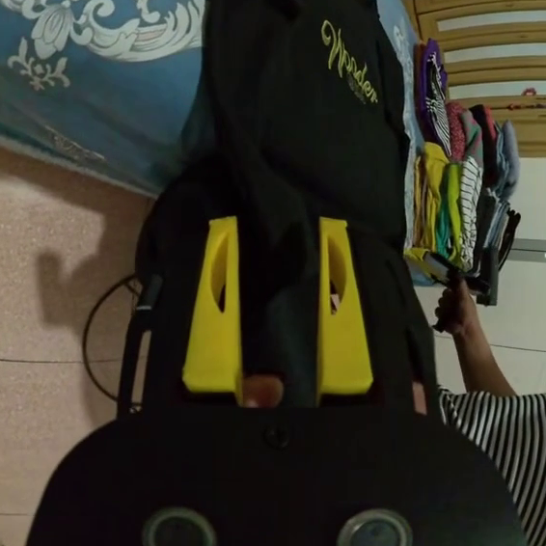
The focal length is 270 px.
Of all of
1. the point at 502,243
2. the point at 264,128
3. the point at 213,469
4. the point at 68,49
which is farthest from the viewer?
the point at 502,243

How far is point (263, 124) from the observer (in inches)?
10.29

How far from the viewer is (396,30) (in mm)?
632

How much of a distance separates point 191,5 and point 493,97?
2.29 m

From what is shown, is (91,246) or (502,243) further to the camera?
(502,243)

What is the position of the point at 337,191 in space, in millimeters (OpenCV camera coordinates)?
(103, -129, 414)

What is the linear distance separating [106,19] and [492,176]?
162.9cm

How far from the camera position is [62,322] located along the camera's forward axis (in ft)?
2.04

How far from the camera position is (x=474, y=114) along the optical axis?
1.07m

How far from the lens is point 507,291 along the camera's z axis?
1.30 m

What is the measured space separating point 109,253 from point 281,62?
0.68 metres

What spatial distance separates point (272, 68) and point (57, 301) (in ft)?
2.48

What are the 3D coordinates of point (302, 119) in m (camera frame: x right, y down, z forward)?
(0.039, -0.200, 0.317)

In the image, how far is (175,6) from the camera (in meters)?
0.15

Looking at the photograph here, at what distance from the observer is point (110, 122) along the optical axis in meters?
0.21

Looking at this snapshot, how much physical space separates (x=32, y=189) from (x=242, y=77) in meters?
0.63

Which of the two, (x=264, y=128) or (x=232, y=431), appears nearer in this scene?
(x=232, y=431)

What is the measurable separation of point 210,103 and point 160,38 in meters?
0.08

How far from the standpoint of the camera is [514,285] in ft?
4.17

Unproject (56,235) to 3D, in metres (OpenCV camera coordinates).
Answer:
(-0.567, -0.076, 0.574)

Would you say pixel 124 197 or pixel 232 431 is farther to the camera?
pixel 124 197

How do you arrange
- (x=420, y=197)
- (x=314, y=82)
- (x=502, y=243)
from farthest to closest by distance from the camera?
(x=502, y=243) → (x=420, y=197) → (x=314, y=82)

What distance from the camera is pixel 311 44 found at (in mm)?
311
